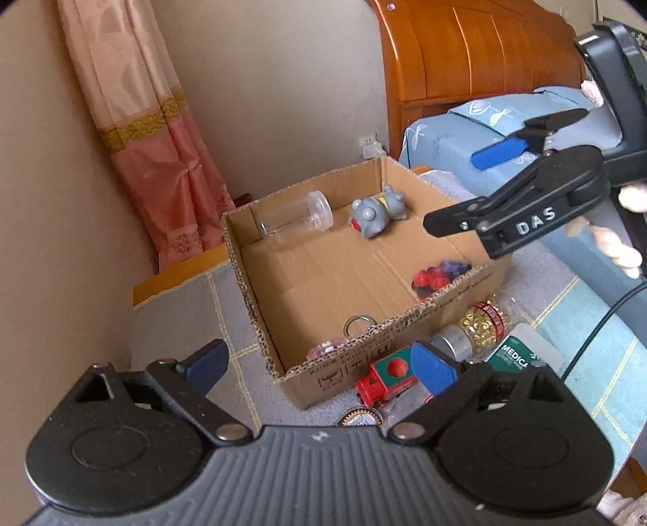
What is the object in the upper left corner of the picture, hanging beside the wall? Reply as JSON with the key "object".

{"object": "pink curtain"}

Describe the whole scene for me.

An open cardboard box with a few small items inside sits on a cloth-covered surface in a bedroom, with more small items lying beside it. A black gripper with blue pads is in the foreground, and another black device marked DAS is held by a hand on the right. Behind them are a pink curtain, a wooden headboard and a bed with blue bedding.

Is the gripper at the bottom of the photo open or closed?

The gripper is open.

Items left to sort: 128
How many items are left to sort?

128 items

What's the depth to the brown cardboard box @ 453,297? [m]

Approx. 0.235 m

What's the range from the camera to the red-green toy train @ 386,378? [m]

Approx. 0.216 m

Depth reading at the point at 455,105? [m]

Approx. 0.935 m

